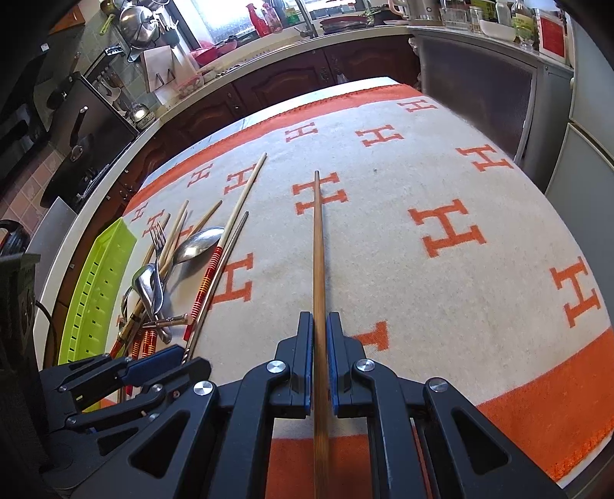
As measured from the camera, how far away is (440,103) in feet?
2.06

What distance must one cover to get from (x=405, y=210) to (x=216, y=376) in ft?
0.61

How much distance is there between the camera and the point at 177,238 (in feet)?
0.81

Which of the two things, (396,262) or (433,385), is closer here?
(433,385)

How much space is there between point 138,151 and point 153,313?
76.0 centimetres

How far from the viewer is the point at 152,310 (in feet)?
0.57

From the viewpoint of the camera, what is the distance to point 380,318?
133 millimetres

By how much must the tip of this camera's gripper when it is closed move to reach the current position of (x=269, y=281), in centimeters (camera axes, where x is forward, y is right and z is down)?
(4.3, -3.7, -2.3)

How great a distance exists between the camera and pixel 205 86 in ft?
2.10

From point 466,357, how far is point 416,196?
0.13m

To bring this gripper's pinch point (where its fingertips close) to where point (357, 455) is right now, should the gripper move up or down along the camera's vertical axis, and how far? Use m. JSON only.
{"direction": "down", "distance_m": 0.066}

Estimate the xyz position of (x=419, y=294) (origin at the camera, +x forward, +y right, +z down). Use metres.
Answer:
(0.133, 0.062, 0.019)

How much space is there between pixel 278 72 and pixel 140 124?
2.246ft

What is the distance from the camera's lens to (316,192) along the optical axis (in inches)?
7.99

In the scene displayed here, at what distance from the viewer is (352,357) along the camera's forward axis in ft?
0.28

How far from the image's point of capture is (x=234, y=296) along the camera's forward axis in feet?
0.57

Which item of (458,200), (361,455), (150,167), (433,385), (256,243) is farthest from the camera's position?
(150,167)

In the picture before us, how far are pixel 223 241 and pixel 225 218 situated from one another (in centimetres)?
3.7

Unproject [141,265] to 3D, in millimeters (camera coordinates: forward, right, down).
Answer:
(255, -240, 3)

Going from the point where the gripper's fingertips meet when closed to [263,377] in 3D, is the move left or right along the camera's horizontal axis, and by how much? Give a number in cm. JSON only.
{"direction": "left", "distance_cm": 2.0}

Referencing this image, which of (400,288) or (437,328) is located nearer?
(437,328)

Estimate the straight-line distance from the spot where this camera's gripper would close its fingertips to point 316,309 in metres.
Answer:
0.01

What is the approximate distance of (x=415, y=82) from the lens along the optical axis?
0.71m

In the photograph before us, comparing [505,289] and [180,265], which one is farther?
[180,265]

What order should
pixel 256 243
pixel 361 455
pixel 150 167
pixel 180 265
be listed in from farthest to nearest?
1. pixel 150 167
2. pixel 180 265
3. pixel 256 243
4. pixel 361 455

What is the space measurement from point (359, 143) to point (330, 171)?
0.189 ft

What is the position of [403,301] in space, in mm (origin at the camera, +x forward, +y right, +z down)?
(134, 51, 23)
